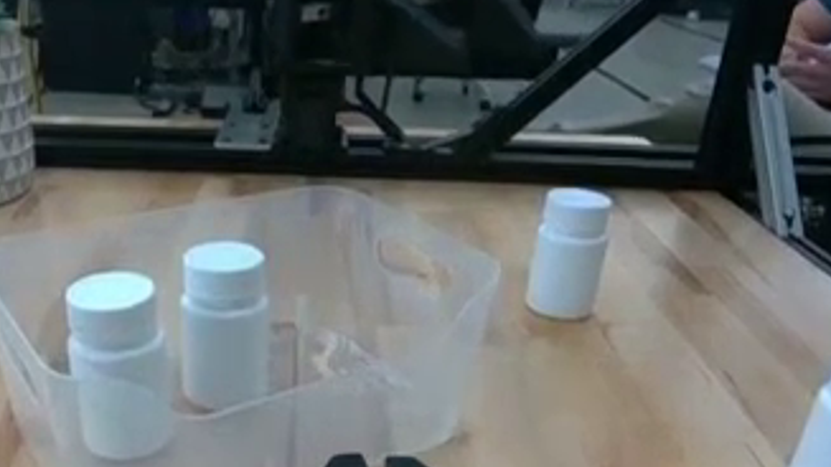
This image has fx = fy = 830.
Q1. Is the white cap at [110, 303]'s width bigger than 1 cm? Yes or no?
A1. Yes

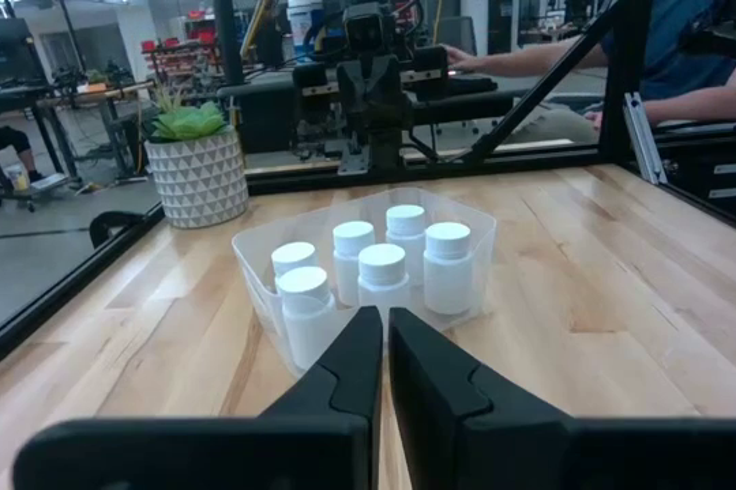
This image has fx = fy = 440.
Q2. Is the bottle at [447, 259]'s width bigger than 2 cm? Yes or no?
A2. Yes

